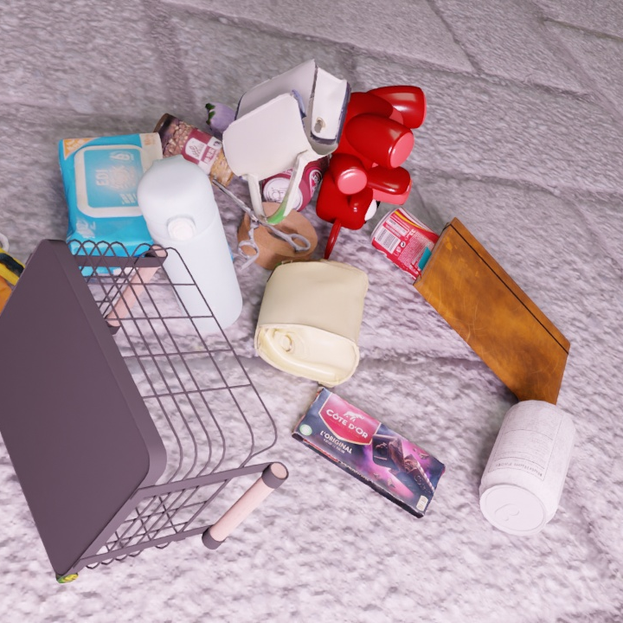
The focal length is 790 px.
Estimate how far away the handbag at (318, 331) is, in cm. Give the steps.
Edge pixels: (322, 259), (322, 385)
Physical size: about 13.6 cm
Apparent size = 385 - 259 = 126 px
Depth = focal length * physical size / apparent size = 790 * 13.6 / 126 = 85.3 cm
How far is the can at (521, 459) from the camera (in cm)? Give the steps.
Edge pixels: (545, 402), (508, 533)
Physical size: about 14.3 cm
Apparent size = sqrt((545 - 508)^2 + (533 - 402)^2) = 136 px
Depth = focal length * physical size / apparent size = 790 * 14.3 / 136 = 83.1 cm
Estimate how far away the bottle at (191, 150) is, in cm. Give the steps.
Edge pixels: (153, 129), (229, 168)
Physical size: about 10.5 cm
Apparent size = sqrt((229 - 153)^2 + (168 - 129)^2) = 85 px
Depth = focal length * physical size / apparent size = 790 * 10.5 / 85 = 97.6 cm
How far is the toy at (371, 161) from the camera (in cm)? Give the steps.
Edge pixels: (385, 86), (328, 258)
Physical size: about 22.1 cm
Apparent size = sqrt((385 - 328)^2 + (258 - 86)^2) = 181 px
Depth = focal length * physical size / apparent size = 790 * 22.1 / 181 = 96.5 cm
